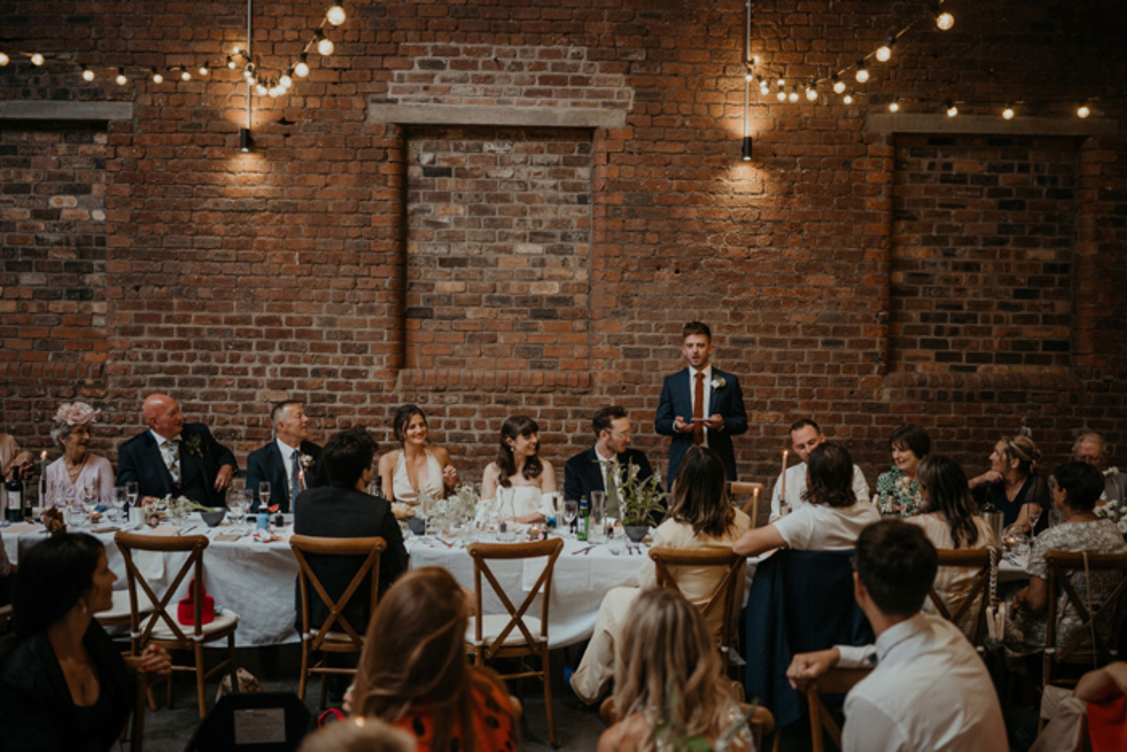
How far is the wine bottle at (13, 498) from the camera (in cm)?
448.8
